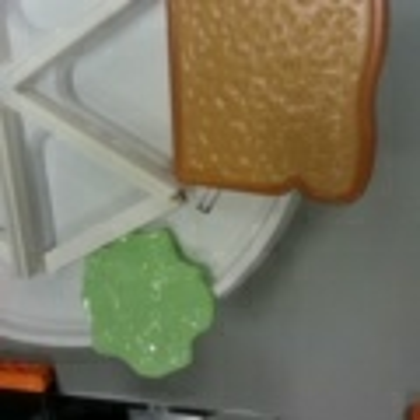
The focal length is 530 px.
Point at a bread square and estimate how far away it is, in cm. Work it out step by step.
Location: (274, 92)
Edge pixels: (173, 101), (372, 101)
Span in the image = 372 - 173 = 199 px
Real span ~ 7.8 cm
Depth = focal length * real span / span in the image = 530 * 7.8 / 199 = 20.8 cm
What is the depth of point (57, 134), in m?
0.226
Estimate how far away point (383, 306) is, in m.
0.333
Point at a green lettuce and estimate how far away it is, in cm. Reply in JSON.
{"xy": [148, 302], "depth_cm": 25.9}
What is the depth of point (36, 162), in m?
0.251
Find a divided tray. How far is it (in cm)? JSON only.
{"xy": [54, 316], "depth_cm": 28.4}
